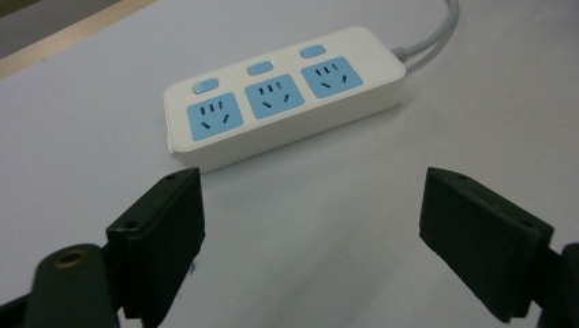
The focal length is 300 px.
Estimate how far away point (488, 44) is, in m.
0.257
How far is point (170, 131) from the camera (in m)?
0.194
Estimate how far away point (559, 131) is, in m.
0.199
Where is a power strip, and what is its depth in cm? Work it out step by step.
Location: (266, 101)
Opposite edges: (168, 135), (396, 59)
Size in the image = √((396 − 168)² + (135 − 59)²) = 240 px
Real size ≈ 16.9 cm
Depth = focal length × real size ÷ size in the image = 300 × 16.9 ÷ 240 = 21.1 cm
